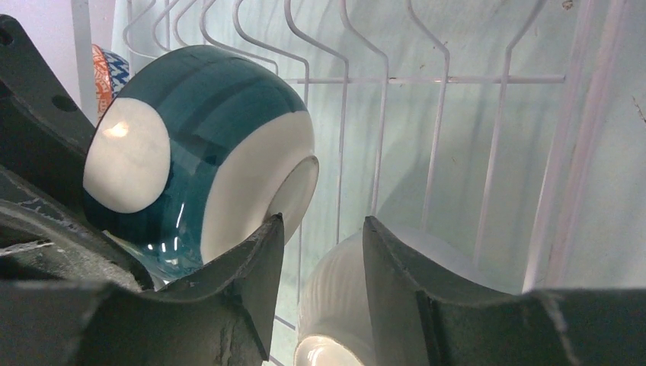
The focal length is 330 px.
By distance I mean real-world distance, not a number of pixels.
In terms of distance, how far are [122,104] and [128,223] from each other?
4.6 cm

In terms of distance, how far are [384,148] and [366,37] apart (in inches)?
2.86

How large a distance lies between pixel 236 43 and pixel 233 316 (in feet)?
0.94

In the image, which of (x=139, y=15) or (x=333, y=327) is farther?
(x=139, y=15)

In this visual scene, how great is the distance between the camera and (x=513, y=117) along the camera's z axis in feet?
0.54

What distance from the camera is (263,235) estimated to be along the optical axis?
112 millimetres

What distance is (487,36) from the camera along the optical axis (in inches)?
6.62

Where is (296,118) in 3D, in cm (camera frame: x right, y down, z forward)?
(-1.3, -2.9, 14.6)

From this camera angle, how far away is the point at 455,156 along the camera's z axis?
0.611 feet

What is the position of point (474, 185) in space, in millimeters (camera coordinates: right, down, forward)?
(83, 1, 182)

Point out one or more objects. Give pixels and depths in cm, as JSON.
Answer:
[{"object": "teal-and-white bowl", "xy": [206, 130], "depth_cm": 12.1}, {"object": "white bowl", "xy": [335, 305], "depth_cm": 14.8}]

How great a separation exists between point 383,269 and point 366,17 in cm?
17.6

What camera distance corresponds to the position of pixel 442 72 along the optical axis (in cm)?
18.5

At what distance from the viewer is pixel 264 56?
27.7 centimetres

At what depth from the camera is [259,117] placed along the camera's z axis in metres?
0.13

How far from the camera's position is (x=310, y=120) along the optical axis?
0.16m

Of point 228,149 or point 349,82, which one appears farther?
point 349,82

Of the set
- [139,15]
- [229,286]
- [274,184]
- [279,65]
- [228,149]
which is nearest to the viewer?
[229,286]
